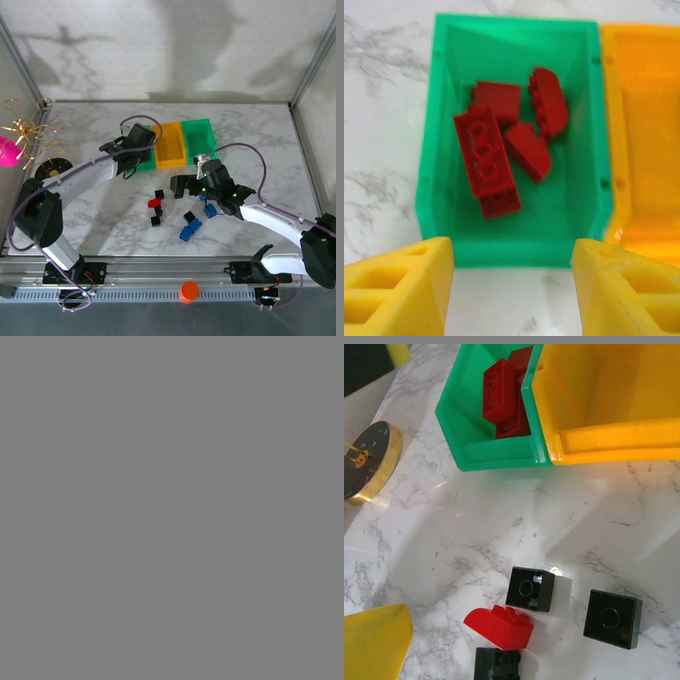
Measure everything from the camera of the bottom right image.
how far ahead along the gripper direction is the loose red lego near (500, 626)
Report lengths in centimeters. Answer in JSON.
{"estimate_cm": 8.5}
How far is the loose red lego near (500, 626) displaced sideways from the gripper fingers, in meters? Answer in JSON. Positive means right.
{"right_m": -0.036}
